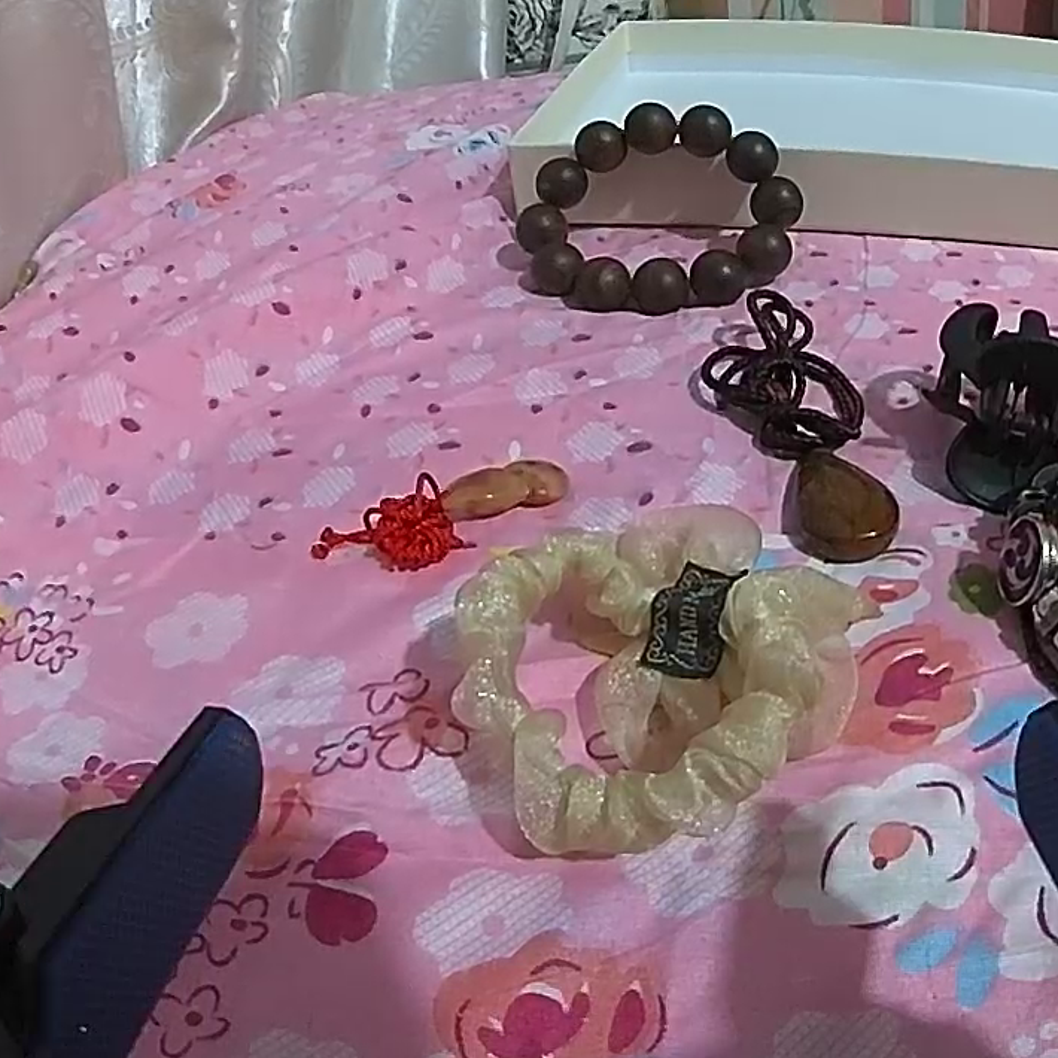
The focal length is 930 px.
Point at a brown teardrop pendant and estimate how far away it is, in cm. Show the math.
Pixel: (836, 507)
Opposite edges: (787, 487), (893, 540)
Size in the image = sqrt((893 - 787)**2 + (540 - 487)**2) = 119 px
Physical size ~ 2.9 cm
Depth = focal length * physical size / size in the image = 930 * 2.9 / 119 = 22.7 cm
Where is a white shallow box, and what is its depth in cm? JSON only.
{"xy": [911, 130], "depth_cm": 44.1}
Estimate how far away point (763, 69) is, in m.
0.527
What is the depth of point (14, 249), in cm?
39.5
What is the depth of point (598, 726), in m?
0.176
